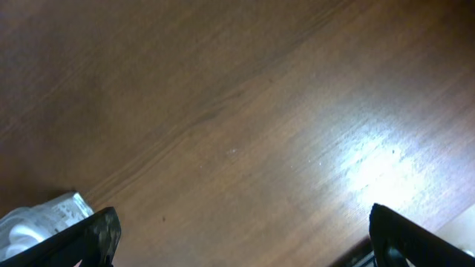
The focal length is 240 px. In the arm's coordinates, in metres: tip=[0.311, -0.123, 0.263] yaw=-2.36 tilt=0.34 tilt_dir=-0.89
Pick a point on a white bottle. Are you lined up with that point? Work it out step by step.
White bottle: at (30, 225)
Where the gripper would land: (229, 139)
Offset right in the image ≈ -0.224 m
Offset up in the image ≈ -0.086 m
Image right, in the arm's axes = (cos(yaw), sin(yaw)) = (cos(-2.36), sin(-2.36)) = (-0.710, -0.704)
Image up, in the arm's axes = (-sin(yaw), cos(yaw)) = (0.704, -0.710)
Move = offset right · image right + offset up · image up = -0.224 · (-0.710, -0.704) + (-0.086) · (0.704, -0.710) = (0.098, 0.219) m
Target = tip + move = (0.311, -0.123) + (0.098, 0.219) = (0.409, 0.096) m
Length of the move = √(0.098² + 0.219²) = 0.240 m
Lined up (within 0.02 m)? 0.240 ≥ 0.02, so no
